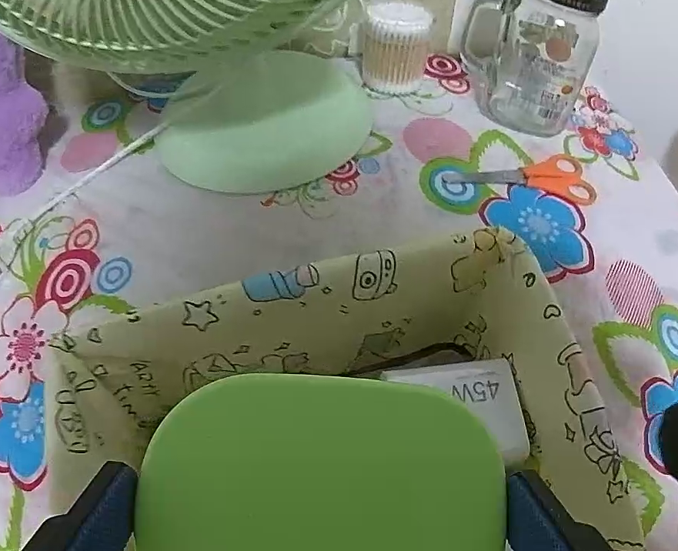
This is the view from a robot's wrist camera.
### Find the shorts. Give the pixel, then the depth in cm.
not found

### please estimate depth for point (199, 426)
10.6 cm

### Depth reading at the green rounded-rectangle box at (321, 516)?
9.7 cm

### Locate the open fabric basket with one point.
(313, 278)

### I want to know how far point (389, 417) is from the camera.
10.9 cm

